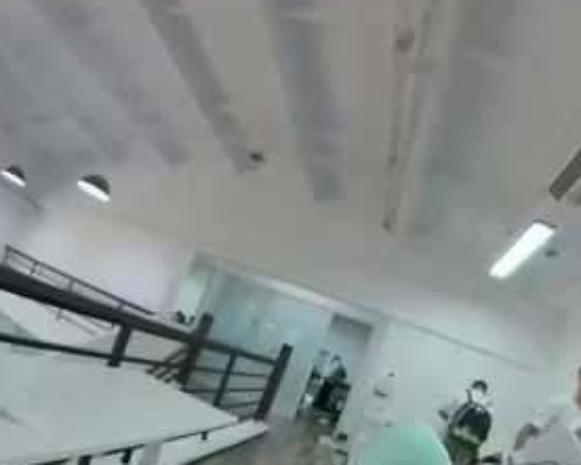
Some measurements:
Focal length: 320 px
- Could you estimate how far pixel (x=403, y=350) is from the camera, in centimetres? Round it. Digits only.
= 403
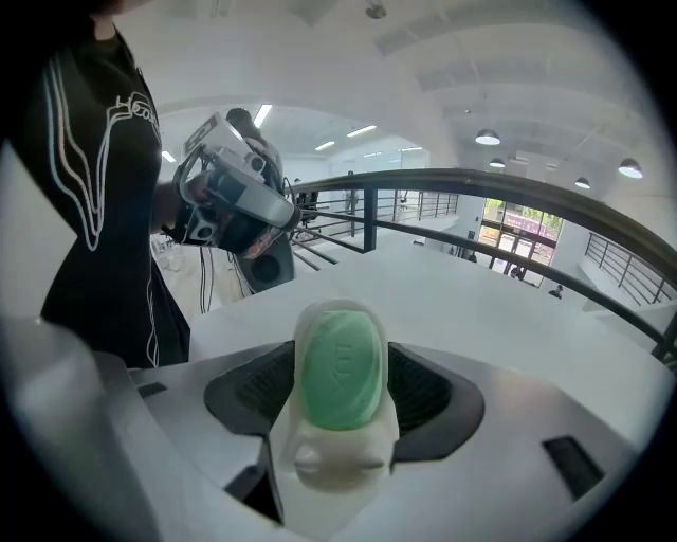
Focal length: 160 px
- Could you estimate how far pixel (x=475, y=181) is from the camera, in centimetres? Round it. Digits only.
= 36
